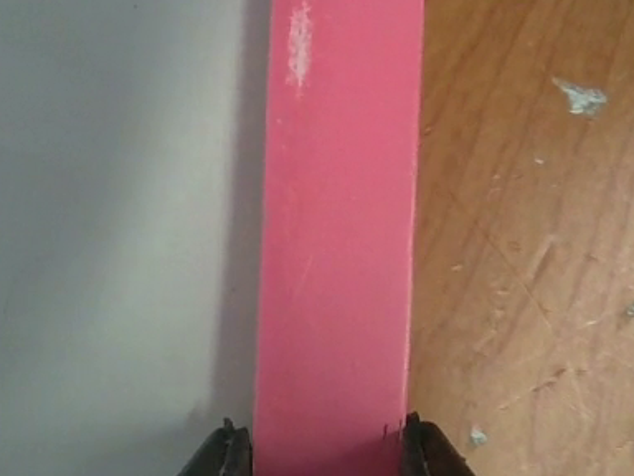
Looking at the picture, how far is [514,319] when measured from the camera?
0.106 m

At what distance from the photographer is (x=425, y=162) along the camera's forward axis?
0.105 m

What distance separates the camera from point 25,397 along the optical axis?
0.105m

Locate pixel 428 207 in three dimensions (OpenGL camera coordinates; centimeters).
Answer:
(1.8, 0.5, -10.6)

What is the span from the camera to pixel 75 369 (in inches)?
4.13

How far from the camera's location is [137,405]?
0.105 meters

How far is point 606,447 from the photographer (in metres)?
0.107

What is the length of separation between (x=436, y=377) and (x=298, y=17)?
0.060 meters

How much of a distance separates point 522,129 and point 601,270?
2.7cm

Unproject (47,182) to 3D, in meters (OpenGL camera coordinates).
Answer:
(-0.044, 0.009, -0.104)

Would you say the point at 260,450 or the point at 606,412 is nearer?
the point at 260,450

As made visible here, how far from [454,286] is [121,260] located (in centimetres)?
5.4

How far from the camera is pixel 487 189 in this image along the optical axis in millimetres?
106

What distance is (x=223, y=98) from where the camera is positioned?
10.4 cm

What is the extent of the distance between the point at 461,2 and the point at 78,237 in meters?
0.073

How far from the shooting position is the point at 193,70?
10.4cm

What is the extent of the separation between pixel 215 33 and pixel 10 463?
7.7cm

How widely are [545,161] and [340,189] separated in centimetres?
3.9

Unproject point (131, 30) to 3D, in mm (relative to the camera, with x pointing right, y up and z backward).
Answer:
(-30, 34, -104)
